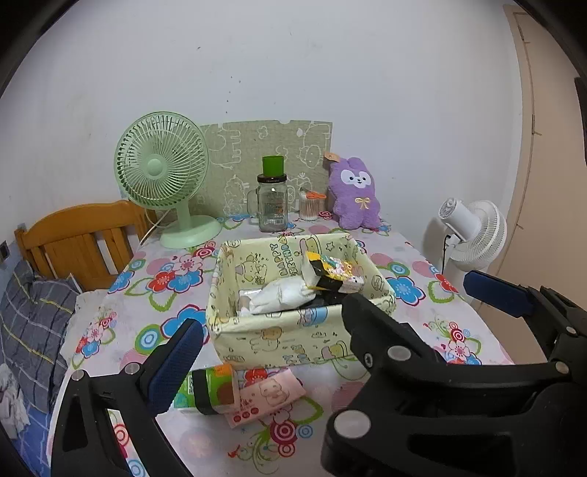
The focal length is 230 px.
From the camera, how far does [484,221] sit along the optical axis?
591 millimetres

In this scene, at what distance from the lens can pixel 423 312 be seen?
32.8cm

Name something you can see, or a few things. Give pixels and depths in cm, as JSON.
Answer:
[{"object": "flower-patterned worktop", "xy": [153, 278], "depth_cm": 39.9}, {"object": "yellow-and-black cartoon packet", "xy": [332, 271], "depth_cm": 28.2}, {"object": "white bundled cloth", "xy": [280, 295], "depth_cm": 25.8}, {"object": "pink printed pack", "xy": [267, 396], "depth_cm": 21.1}, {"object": "green-and-orange wrapped roll", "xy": [209, 385], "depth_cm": 20.0}]

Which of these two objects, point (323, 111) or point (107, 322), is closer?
point (107, 322)

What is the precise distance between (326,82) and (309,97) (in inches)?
2.95

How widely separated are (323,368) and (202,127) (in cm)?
64.6

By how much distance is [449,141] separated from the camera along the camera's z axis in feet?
2.085

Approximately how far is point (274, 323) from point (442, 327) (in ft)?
0.911

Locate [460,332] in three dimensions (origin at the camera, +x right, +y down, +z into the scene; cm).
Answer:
(26.9, 12.3, 28.1)

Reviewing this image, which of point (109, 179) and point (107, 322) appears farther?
point (109, 179)

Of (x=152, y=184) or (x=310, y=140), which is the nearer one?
(x=152, y=184)

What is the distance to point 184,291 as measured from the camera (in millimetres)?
372

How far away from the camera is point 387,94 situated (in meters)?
0.537

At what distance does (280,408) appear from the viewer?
0.205 metres

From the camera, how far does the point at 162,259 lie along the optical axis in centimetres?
46.0

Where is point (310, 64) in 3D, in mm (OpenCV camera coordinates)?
(43, -549, 471)

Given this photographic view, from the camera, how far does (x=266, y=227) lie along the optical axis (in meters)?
0.561

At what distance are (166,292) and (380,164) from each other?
70.2 centimetres
